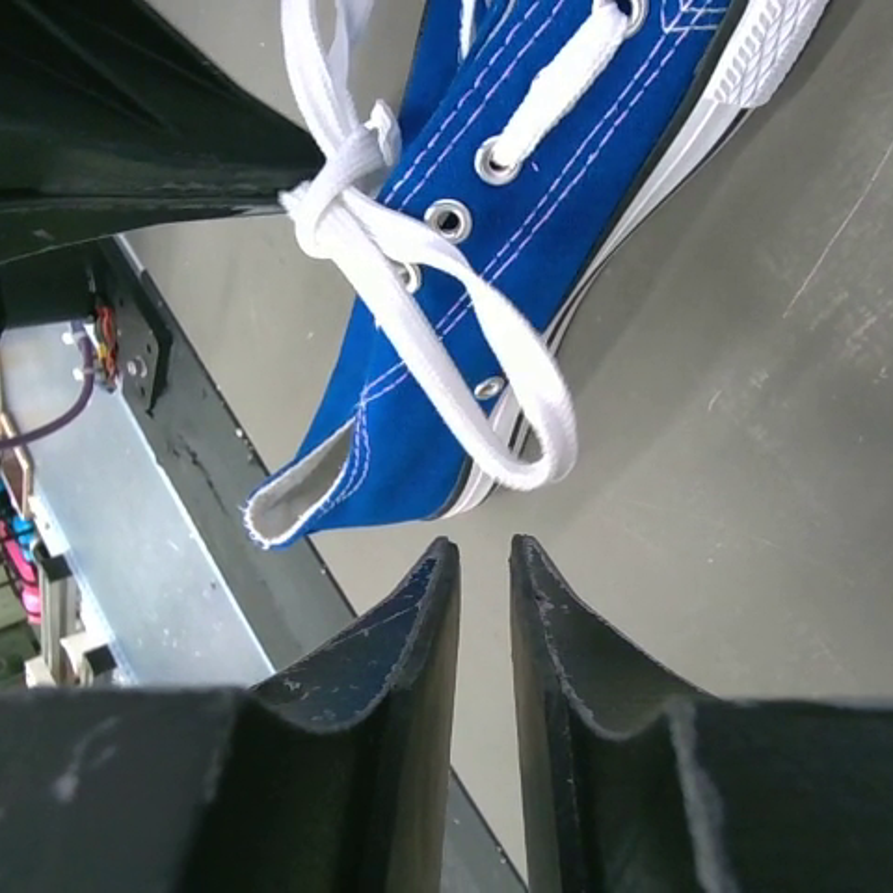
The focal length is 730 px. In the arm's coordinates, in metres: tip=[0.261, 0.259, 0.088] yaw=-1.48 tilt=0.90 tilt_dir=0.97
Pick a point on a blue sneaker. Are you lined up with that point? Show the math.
Blue sneaker: at (579, 110)
Going straight down, the gripper lands at: (682, 456)
Gap right in the image ≈ 0.001 m
Gap up in the image ≈ 0.084 m
Image right, in the arm's axes = (cos(yaw), sin(yaw)) = (cos(-1.48), sin(-1.48)) = (0.091, -0.996)
Image up, in the arm's axes = (-sin(yaw), cos(yaw)) = (0.996, 0.091)
Move = gap right × image right + gap up × image up = 0.001 × (0.091, -0.996) + 0.084 × (0.996, 0.091) = (0.084, 0.007) m
New position = tip + move = (0.261, 0.259) + (0.084, 0.007) = (0.345, 0.266) m
Length of the move = √(0.084² + 0.007²) = 0.084 m
Lined up (within 0.02 m)? 0.084 ≥ 0.02, so no
